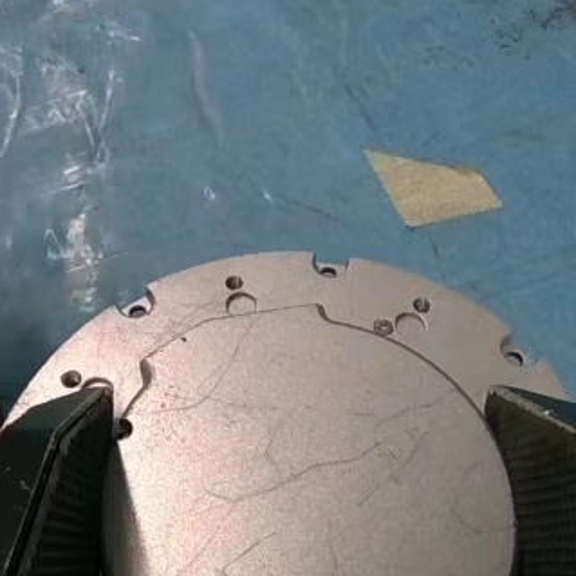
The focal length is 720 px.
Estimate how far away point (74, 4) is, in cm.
23.7
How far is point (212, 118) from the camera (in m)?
0.202
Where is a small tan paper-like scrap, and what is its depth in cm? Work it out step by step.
Position in the image: (428, 194)
Edges: (383, 187), (498, 207)
Apparent size = sqrt((498 - 383)^2 + (207 - 187)^2) = 117 px
Actual size: about 2.9 cm
Depth = focal length * actual size / apparent size = 720 * 2.9 / 117 = 17.8 cm
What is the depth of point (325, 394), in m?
0.100
